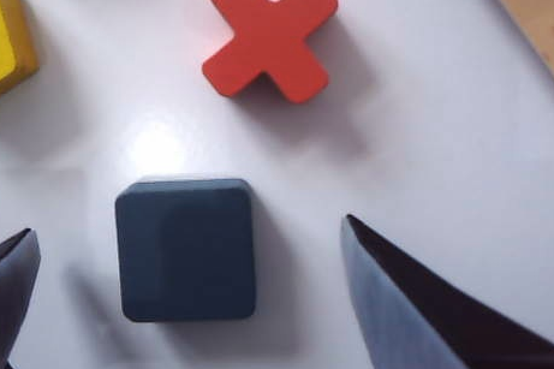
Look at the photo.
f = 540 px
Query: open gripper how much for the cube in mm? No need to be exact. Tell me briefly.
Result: roughly 32 millimeters
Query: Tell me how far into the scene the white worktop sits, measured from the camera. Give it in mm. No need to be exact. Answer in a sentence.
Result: The camera is 136 millimeters from the white worktop.
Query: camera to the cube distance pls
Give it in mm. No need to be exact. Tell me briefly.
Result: Around 129 millimeters.
